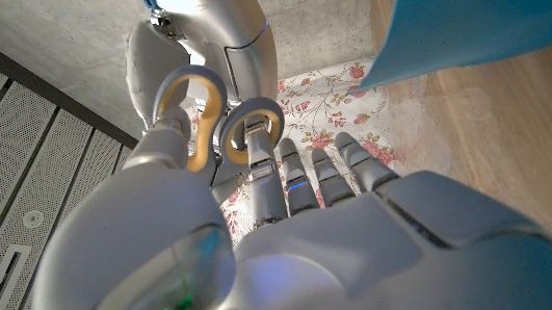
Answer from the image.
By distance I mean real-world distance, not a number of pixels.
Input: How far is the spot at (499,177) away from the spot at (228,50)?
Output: 28.4 centimetres.
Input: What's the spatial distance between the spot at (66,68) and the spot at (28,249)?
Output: 79.1 centimetres.
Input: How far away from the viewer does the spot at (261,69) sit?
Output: 17.5 centimetres.
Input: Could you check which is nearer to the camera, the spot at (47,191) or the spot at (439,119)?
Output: The spot at (439,119).
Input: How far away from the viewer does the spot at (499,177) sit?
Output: 24.0 centimetres.
